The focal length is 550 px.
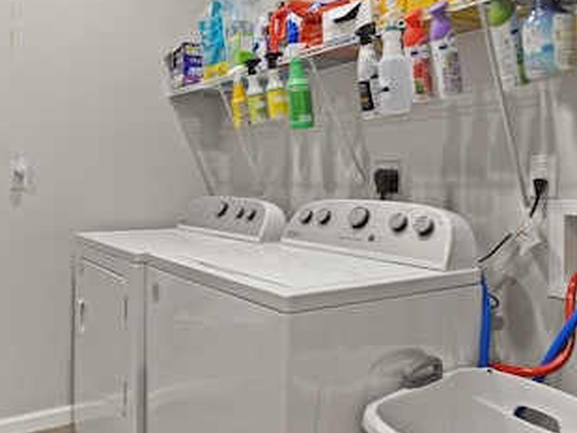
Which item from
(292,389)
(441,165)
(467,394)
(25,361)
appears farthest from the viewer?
(25,361)

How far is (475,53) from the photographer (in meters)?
1.65

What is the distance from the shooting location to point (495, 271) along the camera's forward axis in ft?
5.34

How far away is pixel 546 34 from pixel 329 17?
2.36ft

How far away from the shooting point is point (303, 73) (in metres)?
1.83

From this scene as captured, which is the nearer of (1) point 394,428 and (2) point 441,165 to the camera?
(1) point 394,428

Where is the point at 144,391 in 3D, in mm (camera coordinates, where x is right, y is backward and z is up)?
(-465, -1724, -555)

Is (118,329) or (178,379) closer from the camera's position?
(178,379)

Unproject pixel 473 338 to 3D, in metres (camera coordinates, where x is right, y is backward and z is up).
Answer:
(0.47, -1.52, -0.31)

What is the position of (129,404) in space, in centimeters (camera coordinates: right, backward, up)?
(-53, -176, -61)

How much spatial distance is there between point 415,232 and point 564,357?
455mm

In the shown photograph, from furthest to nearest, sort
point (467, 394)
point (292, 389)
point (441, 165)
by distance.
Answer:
1. point (441, 165)
2. point (467, 394)
3. point (292, 389)

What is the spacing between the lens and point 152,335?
1.65 meters

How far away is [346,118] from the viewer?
2086mm

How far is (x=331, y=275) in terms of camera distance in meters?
1.37

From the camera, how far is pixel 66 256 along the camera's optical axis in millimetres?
2383

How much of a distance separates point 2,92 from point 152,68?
71 centimetres

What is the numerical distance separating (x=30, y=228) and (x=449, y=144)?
5.69ft

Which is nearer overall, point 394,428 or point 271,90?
point 394,428

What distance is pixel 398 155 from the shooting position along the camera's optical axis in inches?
75.0

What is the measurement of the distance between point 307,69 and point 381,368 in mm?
1191

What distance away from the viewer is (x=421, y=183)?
183 centimetres

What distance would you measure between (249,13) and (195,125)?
0.73m
